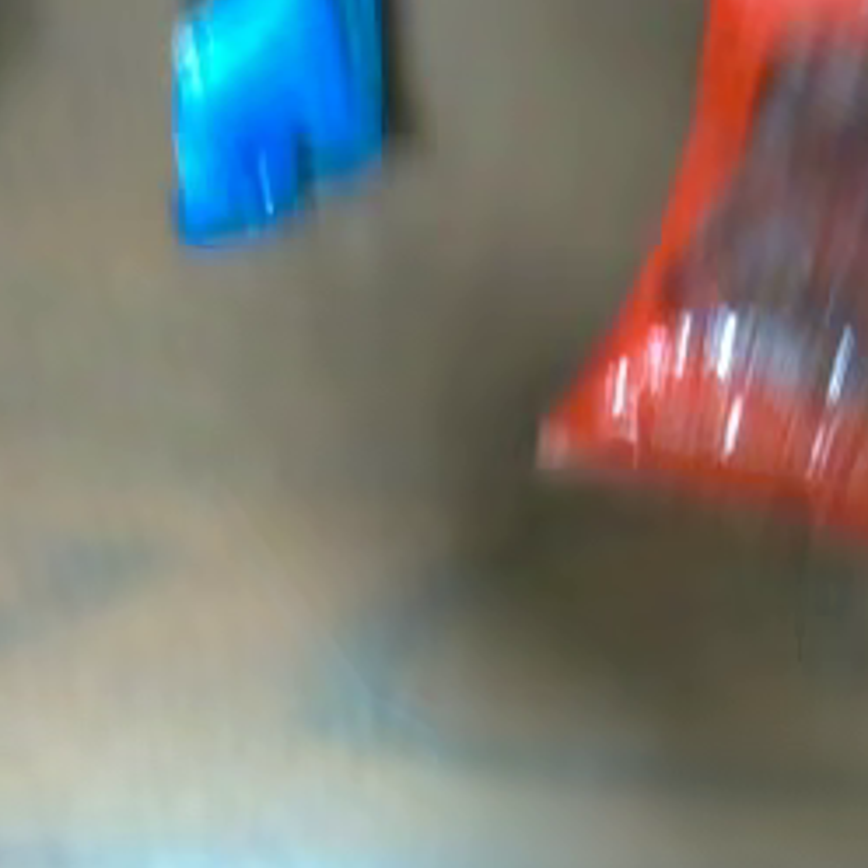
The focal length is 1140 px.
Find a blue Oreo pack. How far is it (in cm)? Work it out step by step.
Location: (278, 29)
Endpoints: (179, 21), (378, 16)
Size in the image = √((378 - 179)² + (21 - 16)²) = 199 px
Real size ≈ 4.1 cm
Depth = focal length × real size / size in the image = 1140 × 4.1 / 199 = 23.5 cm
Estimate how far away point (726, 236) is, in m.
0.219
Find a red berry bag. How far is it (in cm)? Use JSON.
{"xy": [862, 362], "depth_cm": 21.0}
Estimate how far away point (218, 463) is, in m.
0.243
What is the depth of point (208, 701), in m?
0.230
